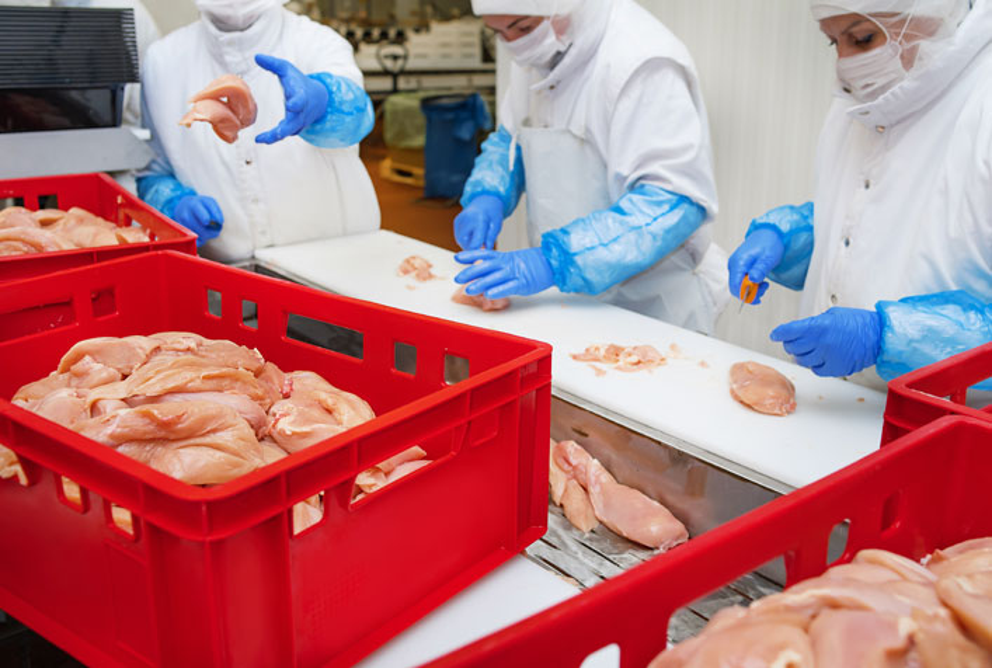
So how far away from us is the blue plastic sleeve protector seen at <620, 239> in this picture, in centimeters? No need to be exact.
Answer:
234 cm
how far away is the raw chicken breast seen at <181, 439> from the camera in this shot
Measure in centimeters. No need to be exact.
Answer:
138 cm
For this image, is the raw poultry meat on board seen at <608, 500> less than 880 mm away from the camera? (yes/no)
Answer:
No
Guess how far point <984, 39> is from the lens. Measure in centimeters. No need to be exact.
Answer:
184 cm
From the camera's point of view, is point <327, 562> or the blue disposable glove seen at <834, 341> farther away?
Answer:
The blue disposable glove seen at <834, 341>
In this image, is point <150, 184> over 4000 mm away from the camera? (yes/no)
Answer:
No
